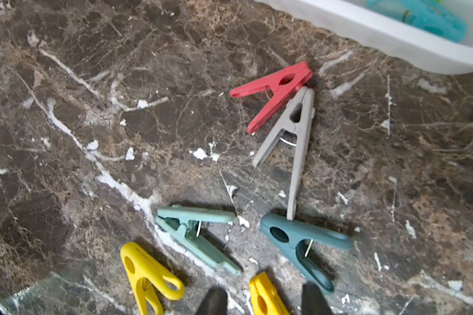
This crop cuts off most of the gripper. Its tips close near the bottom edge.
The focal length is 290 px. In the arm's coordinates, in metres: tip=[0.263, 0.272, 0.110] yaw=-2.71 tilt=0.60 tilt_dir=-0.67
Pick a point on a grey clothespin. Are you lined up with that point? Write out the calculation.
Grey clothespin: at (299, 126)
Spot straight below the gripper: (305, 236)
Gap right in the picture ≈ -0.003 m
Gap up in the picture ≈ 0.062 m
Picture right, in the arm's axes = (cos(yaw), sin(yaw)) = (cos(-2.71), sin(-2.71)) = (-0.908, -0.418)
Picture up, in the arm's axes = (-sin(yaw), cos(yaw)) = (0.418, -0.908)
Move = gap right × picture right + gap up × picture up = -0.003 × (-0.908, -0.418) + 0.062 × (0.418, -0.908) = (0.029, -0.055) m
Target = tip + move = (0.263, 0.272) + (0.029, -0.055) = (0.292, 0.217) m
Length of the move = √(0.029² + (-0.055)²) = 0.062 m
Lined up (within 0.02 m)? 0.062 ≥ 0.02, so no
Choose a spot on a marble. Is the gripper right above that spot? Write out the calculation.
Marble: at (52, 55)
Spot straight below the gripper: (305, 236)
Gap right in the picture ≈ -0.230 m
Gap up in the picture ≈ 0.129 m
Picture right, in the arm's axes = (cos(yaw), sin(yaw)) = (cos(-2.71), sin(-2.71)) = (-0.908, -0.418)
Picture up, in the arm's axes = (-sin(yaw), cos(yaw)) = (0.418, -0.908)
Move = gap right × picture right + gap up × picture up = -0.230 × (-0.908, -0.418) + 0.129 × (0.418, -0.908) = (0.263, -0.021) m
Target = tip + move = (0.263, 0.272) + (0.263, -0.021) = (0.526, 0.251) m
Length of the move = √(0.263² + (-0.021)²) = 0.264 m
Lined up (within 0.02 m)? 0.264 ≥ 0.02, so no
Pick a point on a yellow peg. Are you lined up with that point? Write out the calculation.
Yellow peg: at (268, 306)
Spot straight below the gripper: (305, 236)
Gap right in the picture ≈ -0.025 m
Gap up in the picture ≈ -0.044 m
Picture right, in the arm's axes = (cos(yaw), sin(yaw)) = (cos(-2.71), sin(-2.71)) = (-0.908, -0.418)
Picture up, in the arm's axes = (-sin(yaw), cos(yaw)) = (0.418, -0.908)
Move = gap right × picture right + gap up × picture up = -0.025 × (-0.908, -0.418) + (-0.044) × (0.418, -0.908) = (0.004, 0.050) m
Target = tip + move = (0.263, 0.272) + (0.004, 0.050) = (0.267, 0.322) m
Length of the move = √(0.004² + 0.050²) = 0.050 m
Lined up (within 0.02 m)? 0.050 ≥ 0.02, so no
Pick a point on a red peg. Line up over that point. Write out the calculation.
Red peg: at (287, 80)
Spot straight below the gripper: (305, 236)
Gap right in the picture ≈ -0.012 m
Gap up in the picture ≈ 0.093 m
Picture right, in the arm's axes = (cos(yaw), sin(yaw)) = (cos(-2.71), sin(-2.71)) = (-0.908, -0.418)
Picture up, in the arm's axes = (-sin(yaw), cos(yaw)) = (0.418, -0.908)
Move = gap right × picture right + gap up × picture up = -0.012 × (-0.908, -0.418) + 0.093 × (0.418, -0.908) = (0.050, -0.079) m
Target = tip + move = (0.263, 0.272) + (0.050, -0.079) = (0.313, 0.193) m
Length of the move = √(0.050² + (-0.079)²) = 0.093 m
Already lined up (within 0.02 m)? 0.093 ≥ 0.02, so no
